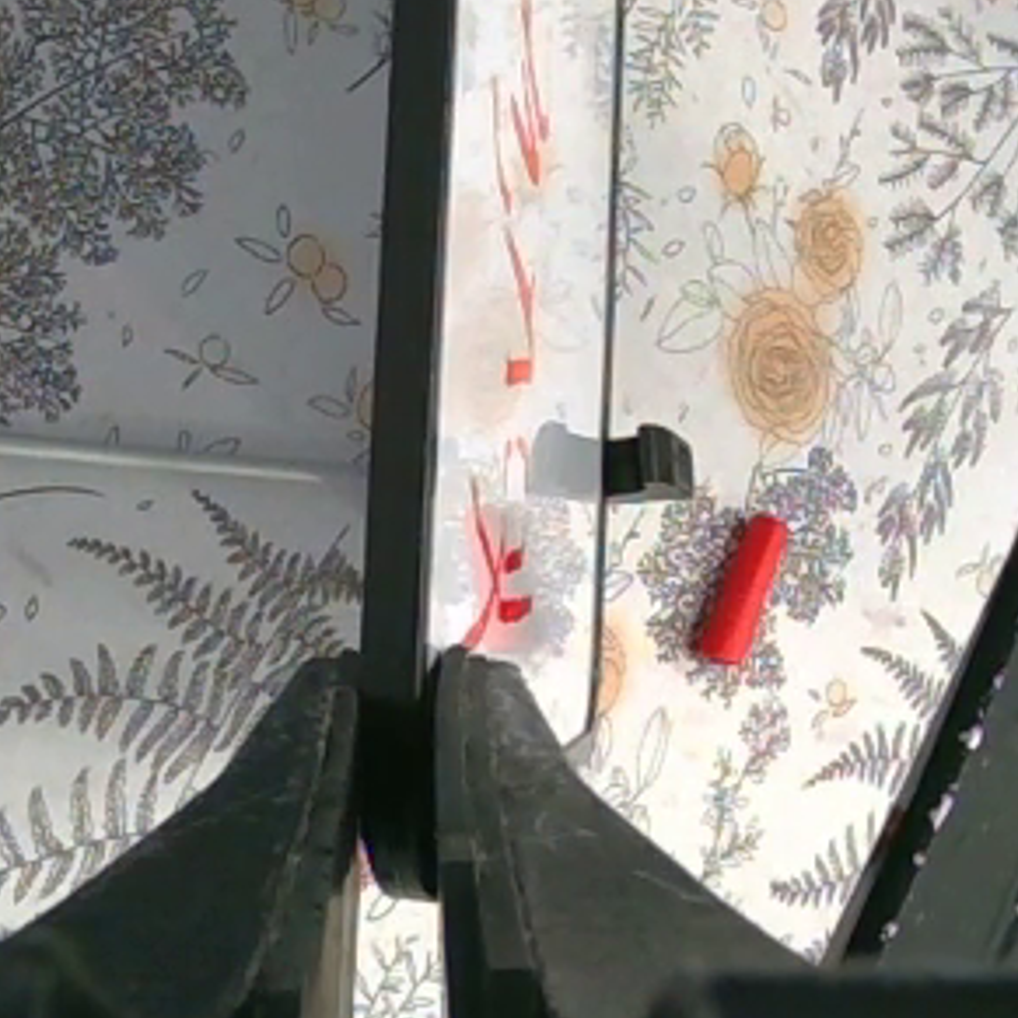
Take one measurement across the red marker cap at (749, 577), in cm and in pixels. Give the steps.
Real span ~ 4.0 cm
Edges: (716, 658), (773, 519)
Span in pixels = sqrt((773 - 716)**2 + (658 - 519)**2) = 150 px
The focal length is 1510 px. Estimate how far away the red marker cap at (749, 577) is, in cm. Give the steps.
Depth = focal length * real span / span in pixels = 1510 * 4.0 / 150 = 40.3 cm
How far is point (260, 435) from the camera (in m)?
0.322
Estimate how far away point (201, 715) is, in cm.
31.1
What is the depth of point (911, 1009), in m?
0.033
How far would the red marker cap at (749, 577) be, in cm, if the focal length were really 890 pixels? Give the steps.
Depth = focal length * real span / span in pixels = 890 * 4.0 / 150 = 23.7 cm
